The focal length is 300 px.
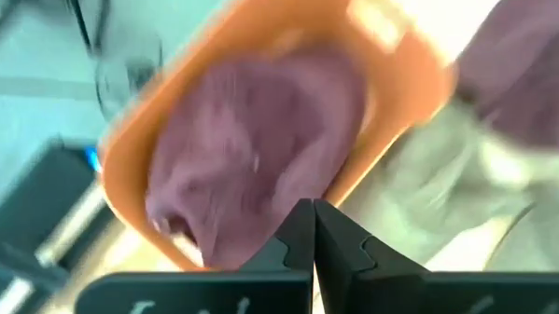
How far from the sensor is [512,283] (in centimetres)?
3.3

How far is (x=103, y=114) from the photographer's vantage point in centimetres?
112.4

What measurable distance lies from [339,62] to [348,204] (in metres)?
0.15

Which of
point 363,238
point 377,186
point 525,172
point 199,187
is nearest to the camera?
point 363,238

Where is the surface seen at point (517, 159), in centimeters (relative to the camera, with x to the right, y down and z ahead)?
(29.8, 0.3, 36.7)

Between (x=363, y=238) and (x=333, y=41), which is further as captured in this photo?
(x=333, y=41)

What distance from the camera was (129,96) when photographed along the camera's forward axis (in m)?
1.13

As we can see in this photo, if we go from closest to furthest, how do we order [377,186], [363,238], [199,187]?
[363,238], [199,187], [377,186]

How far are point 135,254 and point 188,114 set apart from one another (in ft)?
0.65

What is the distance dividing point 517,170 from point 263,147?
12.98 inches

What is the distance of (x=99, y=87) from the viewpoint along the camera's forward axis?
44.22 inches

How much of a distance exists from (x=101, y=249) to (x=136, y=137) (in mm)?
176

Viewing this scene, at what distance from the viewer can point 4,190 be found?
1.11 meters

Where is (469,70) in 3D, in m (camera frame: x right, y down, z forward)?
(0.218, -0.099, 0.339)

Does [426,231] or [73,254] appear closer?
[426,231]

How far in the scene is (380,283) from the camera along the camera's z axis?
50 mm

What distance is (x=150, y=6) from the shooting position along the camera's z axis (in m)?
1.14

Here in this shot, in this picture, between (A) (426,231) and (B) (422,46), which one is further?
(A) (426,231)

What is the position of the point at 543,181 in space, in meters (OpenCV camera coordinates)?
(0.332, 0.030, 0.367)

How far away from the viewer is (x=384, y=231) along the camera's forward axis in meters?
0.31

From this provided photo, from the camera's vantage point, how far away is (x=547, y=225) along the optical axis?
1.085 ft

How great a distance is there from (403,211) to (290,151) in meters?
0.14

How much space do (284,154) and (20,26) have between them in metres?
1.36
